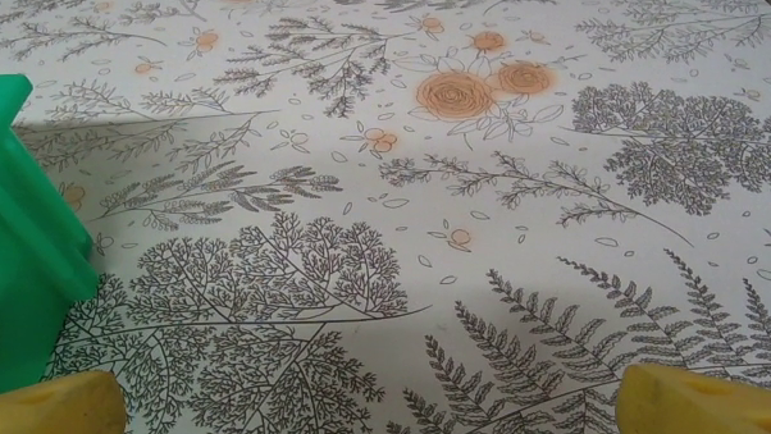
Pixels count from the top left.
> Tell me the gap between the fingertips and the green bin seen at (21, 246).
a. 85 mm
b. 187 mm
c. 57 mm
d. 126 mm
d.
